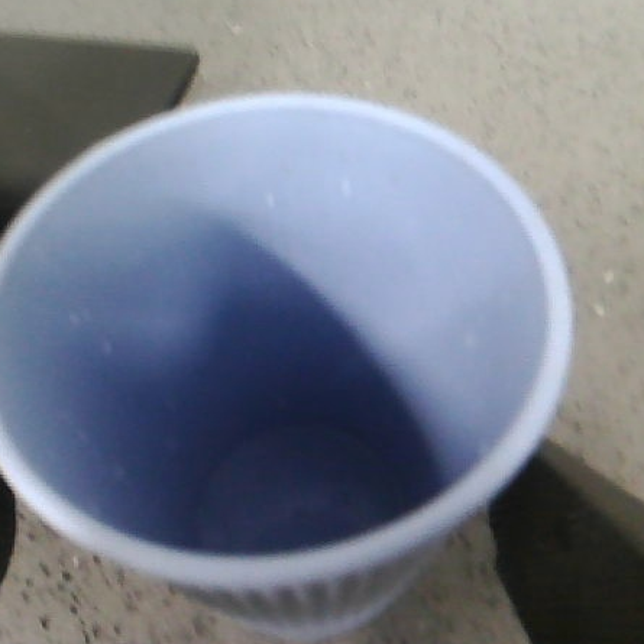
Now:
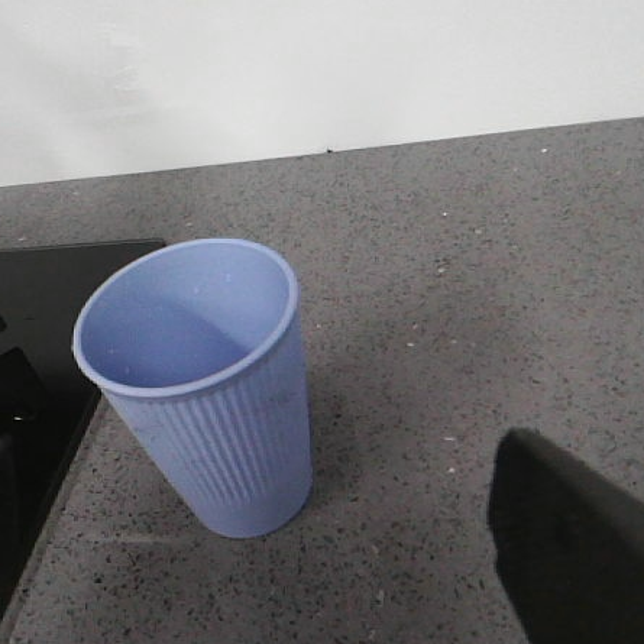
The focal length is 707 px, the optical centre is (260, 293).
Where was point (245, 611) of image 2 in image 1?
out of view
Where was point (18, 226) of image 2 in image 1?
out of view
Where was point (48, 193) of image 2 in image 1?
out of view
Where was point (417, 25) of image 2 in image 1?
out of view
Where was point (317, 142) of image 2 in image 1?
out of view
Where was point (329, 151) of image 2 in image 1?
out of view
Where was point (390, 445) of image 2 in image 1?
hidden
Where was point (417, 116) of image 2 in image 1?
out of view
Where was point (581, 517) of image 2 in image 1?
on the gripper
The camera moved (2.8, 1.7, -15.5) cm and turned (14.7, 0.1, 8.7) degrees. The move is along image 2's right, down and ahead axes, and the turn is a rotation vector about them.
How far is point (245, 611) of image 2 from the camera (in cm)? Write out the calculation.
Same point in image 1: out of view, so can't triangulate
Depth by eye ≈ 27.2 cm
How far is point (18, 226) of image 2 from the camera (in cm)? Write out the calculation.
Same point in image 1: out of view, so can't triangulate
Depth by eye ≈ 53.9 cm
